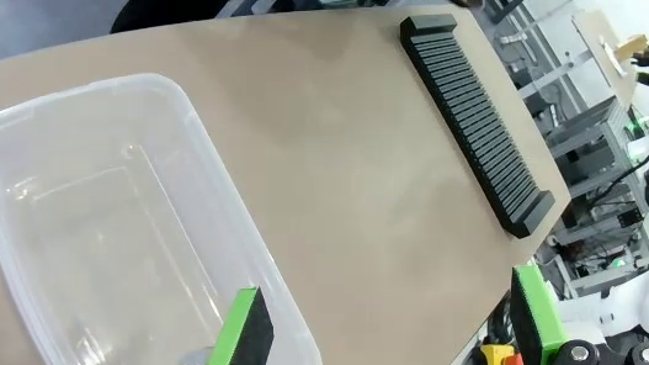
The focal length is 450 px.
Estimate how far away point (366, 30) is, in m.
0.800
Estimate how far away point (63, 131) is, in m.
0.375
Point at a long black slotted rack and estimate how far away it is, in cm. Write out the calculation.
Position in the image: (475, 117)
Edge pixels: (419, 16), (536, 228)
Size in pixels = √((536 − 419)² + (228 − 16)²) = 242 px
Real size ≈ 48.1 cm
Depth = focal length × real size / size in pixels = 450 × 48.1 / 242 = 89.4 cm
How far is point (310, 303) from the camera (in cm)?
51.3
